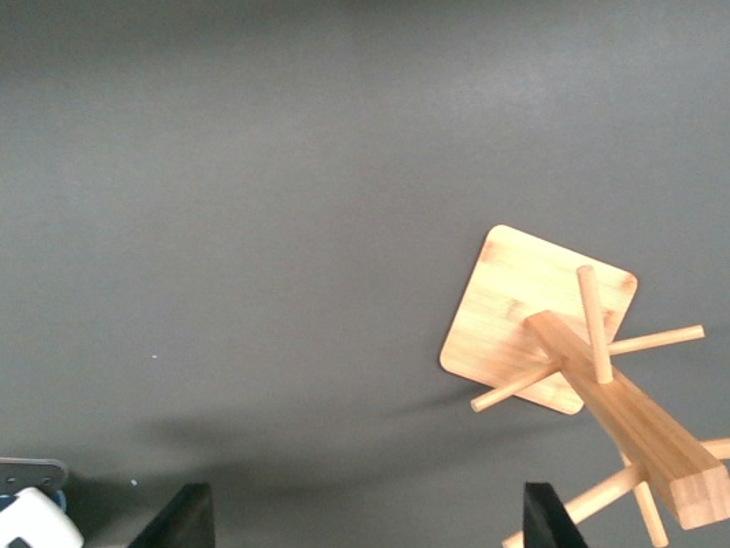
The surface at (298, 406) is 0.0cm above the table.
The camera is 54.9cm above the table.
